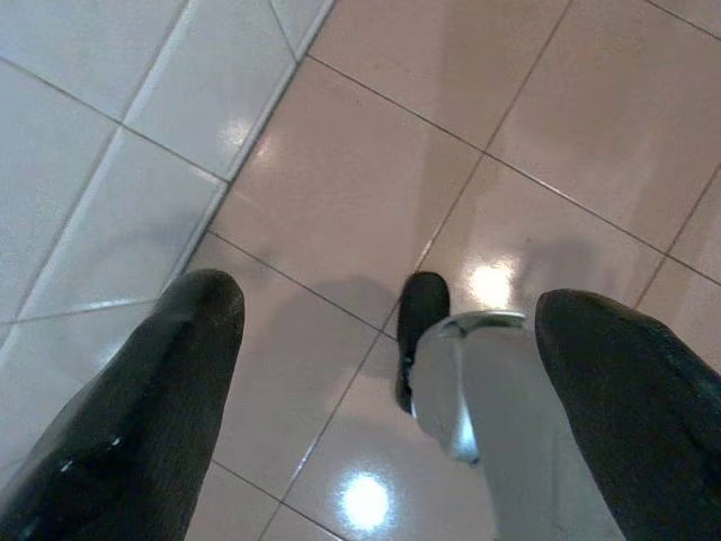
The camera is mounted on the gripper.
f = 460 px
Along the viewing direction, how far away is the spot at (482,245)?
about 24.5 in
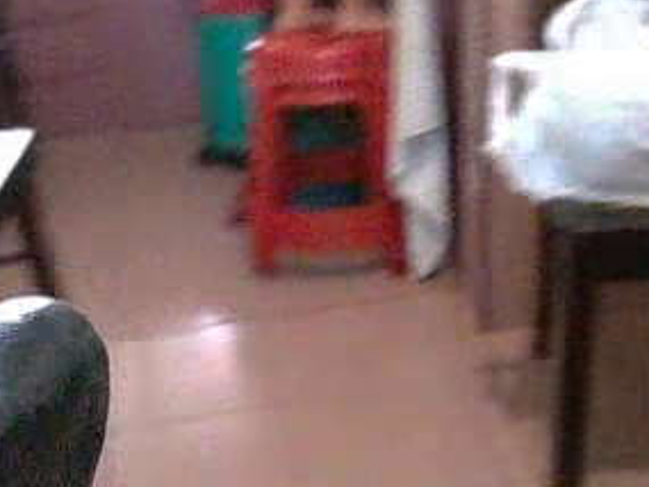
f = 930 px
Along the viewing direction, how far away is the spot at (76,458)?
about 3.6 in
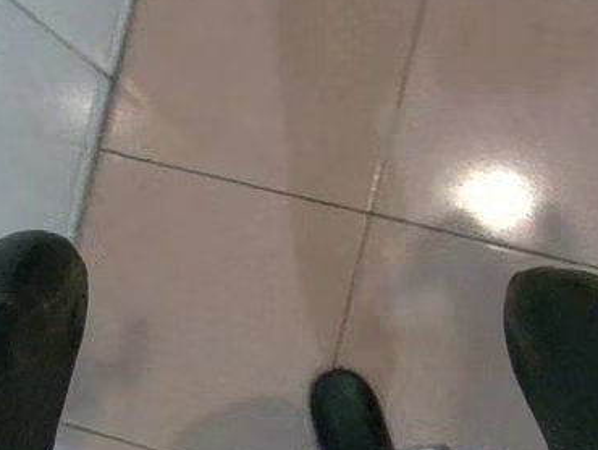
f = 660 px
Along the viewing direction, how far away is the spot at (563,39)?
about 25.7 in
